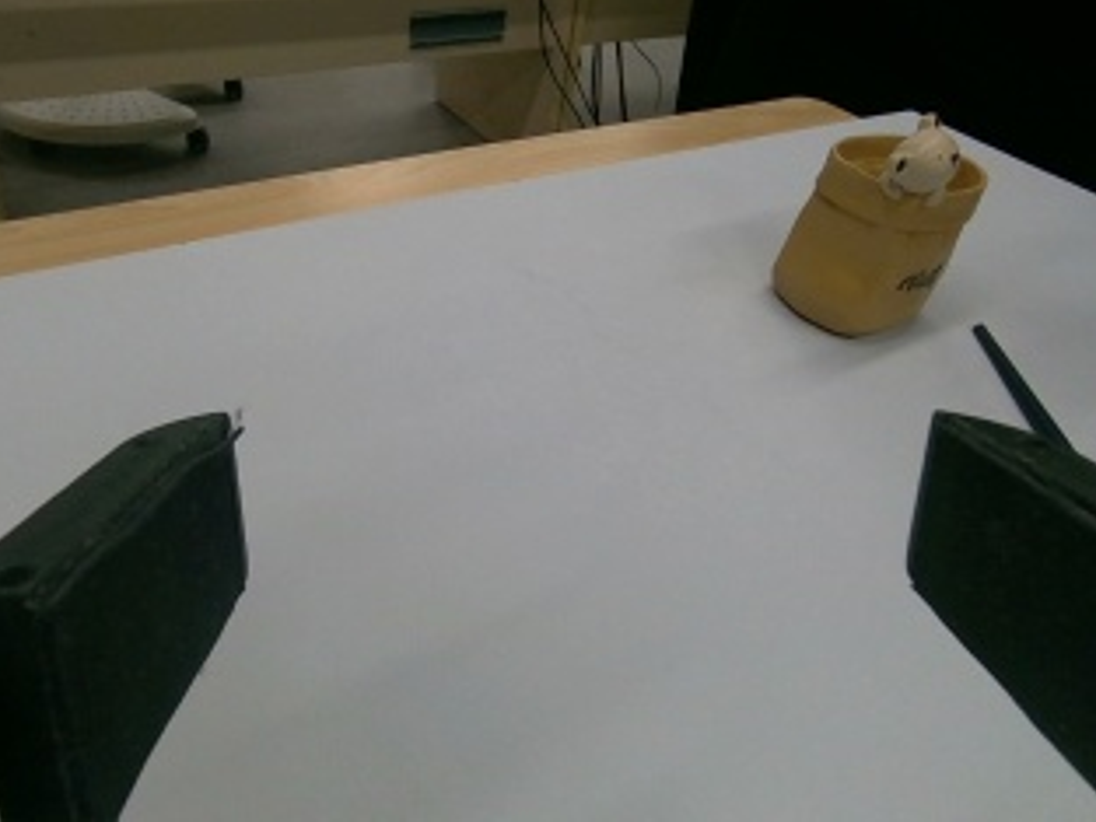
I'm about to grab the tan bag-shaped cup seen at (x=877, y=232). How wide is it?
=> Approx. 71 millimeters.
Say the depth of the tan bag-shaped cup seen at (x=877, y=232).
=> Approx. 344 millimeters.
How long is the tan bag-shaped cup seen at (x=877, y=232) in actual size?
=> Approx. 103 millimeters.
